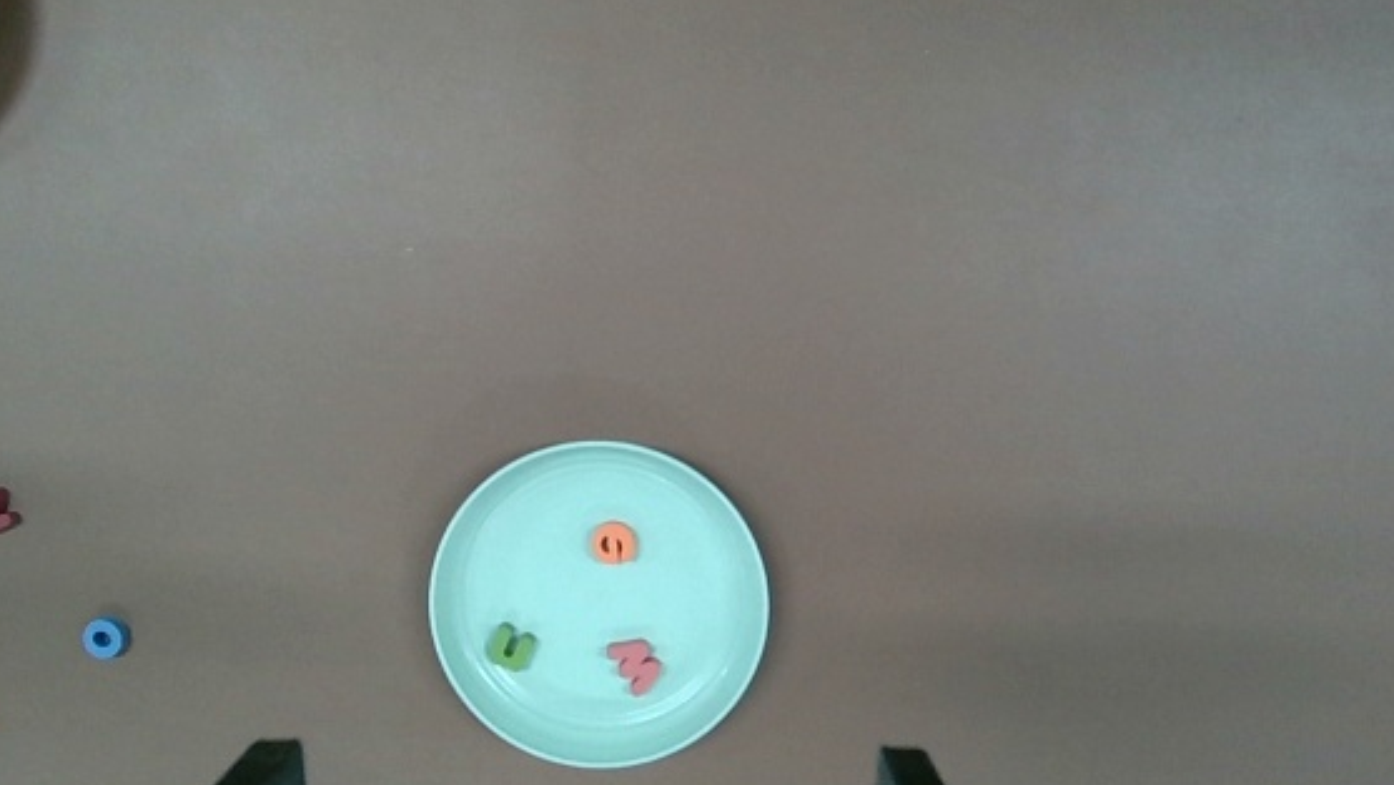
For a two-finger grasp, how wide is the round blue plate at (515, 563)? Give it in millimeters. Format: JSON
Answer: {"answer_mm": 199}
